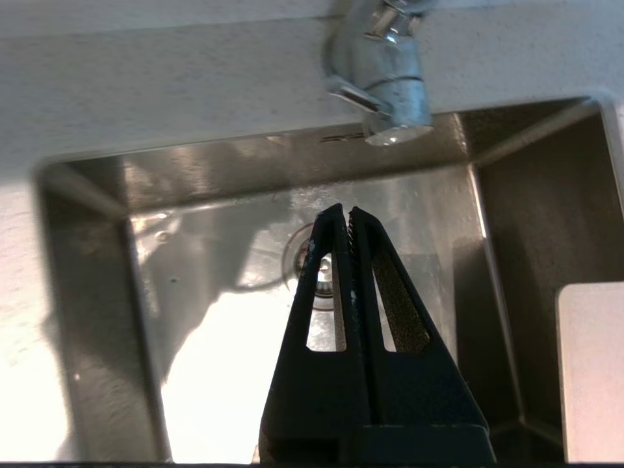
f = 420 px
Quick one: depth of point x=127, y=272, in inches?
About 19.6 in.
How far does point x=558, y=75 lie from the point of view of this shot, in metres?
About 0.439 m.
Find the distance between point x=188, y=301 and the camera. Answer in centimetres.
About 51.6 cm.
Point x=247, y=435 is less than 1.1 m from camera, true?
Yes.
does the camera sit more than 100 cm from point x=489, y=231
No.
